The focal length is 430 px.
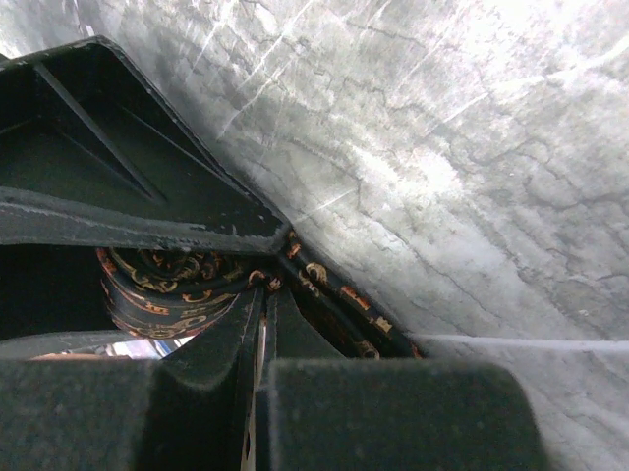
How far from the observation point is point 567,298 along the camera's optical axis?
7.8cm

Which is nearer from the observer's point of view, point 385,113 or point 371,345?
point 385,113

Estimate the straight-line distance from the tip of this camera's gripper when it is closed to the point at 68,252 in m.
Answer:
0.077

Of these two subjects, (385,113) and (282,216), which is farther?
(282,216)

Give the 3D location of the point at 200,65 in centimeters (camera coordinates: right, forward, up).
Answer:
(-3.2, 11.8, 4.8)

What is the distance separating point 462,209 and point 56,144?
10.6 centimetres

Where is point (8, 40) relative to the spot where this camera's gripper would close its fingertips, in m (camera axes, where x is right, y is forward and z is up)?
(-0.178, 0.106, 0.142)

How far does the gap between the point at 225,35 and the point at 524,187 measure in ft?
0.254

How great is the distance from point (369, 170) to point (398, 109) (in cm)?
1.7

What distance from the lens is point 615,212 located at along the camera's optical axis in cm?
6.4

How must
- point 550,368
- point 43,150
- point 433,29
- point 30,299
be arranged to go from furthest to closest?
point 30,299 > point 43,150 > point 550,368 > point 433,29

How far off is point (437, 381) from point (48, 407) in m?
0.029

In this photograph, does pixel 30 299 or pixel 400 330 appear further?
pixel 30 299

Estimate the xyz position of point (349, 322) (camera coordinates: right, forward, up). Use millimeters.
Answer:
(9, 120, -24)

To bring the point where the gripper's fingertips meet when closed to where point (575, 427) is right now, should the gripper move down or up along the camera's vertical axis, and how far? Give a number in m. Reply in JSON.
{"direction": "down", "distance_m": 0.022}

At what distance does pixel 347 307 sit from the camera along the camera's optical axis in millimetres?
120

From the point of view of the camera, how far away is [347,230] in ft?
0.365

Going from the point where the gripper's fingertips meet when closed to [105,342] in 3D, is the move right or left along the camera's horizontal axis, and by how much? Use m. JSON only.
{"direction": "left", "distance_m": 0.059}

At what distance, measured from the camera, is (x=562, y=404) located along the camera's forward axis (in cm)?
9.2

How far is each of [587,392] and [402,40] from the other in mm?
75

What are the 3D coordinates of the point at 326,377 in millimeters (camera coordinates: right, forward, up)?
(1, 33, -11)

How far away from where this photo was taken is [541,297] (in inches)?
3.20

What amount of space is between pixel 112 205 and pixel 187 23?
0.053 meters

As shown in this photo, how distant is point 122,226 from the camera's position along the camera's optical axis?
4.08 inches

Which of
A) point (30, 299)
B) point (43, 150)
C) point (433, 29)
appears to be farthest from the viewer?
point (30, 299)

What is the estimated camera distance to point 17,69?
0.338 ft

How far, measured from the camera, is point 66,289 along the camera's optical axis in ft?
0.475
